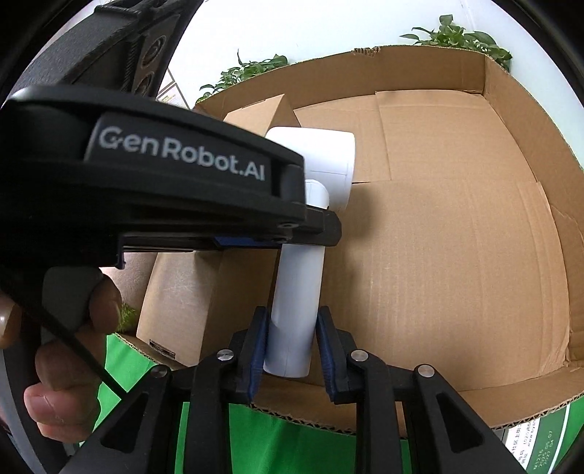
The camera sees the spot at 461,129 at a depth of 16 centimetres.
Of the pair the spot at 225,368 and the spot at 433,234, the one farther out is the spot at 433,234.
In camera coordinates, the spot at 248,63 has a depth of 79 centimetres.
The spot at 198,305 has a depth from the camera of 12 centimetres.
